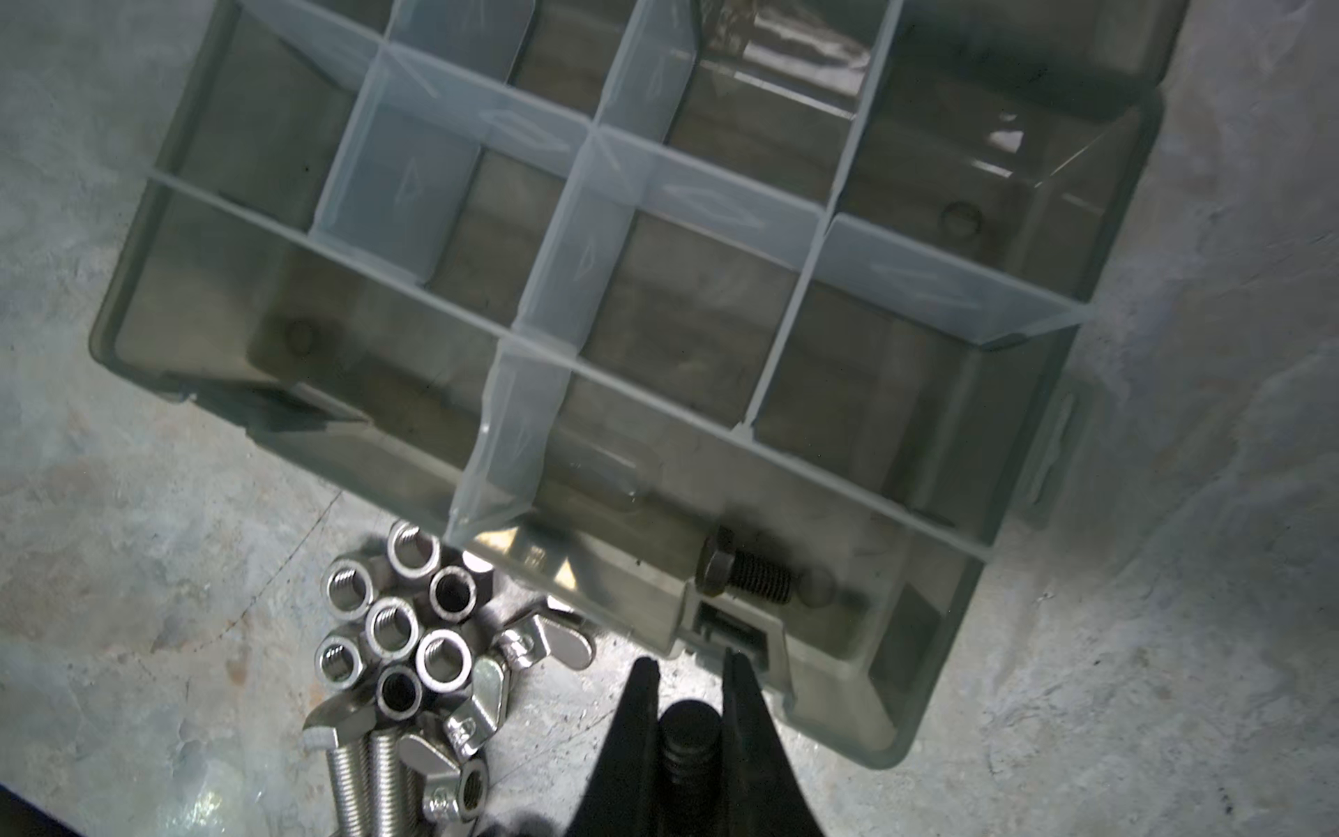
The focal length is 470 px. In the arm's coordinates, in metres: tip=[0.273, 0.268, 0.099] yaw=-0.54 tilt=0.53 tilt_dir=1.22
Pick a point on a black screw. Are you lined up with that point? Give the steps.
Black screw: at (689, 740)
Where the gripper would land: (704, 579)
Error right in the image ~ 0.004 m
Error up in the image ~ 0.003 m
Image right, in the arm's axes = (cos(yaw), sin(yaw)) = (cos(-0.54), sin(-0.54)) = (0.858, -0.514)
Image up, in the arm's axes = (-sin(yaw), cos(yaw)) = (0.514, 0.858)
Move = error right * image right + error up * image up = 0.004 * (0.858, -0.514) + 0.003 * (0.514, 0.858) = (0.005, 0.001) m
New position = tip + move = (0.273, 0.268) + (0.005, 0.001) = (0.278, 0.269) m
Distance to move = sqrt(0.005**2 + 0.001**2) = 0.005 m
Lined up (within 0.02 m)? 0.005 < 0.02, so yes
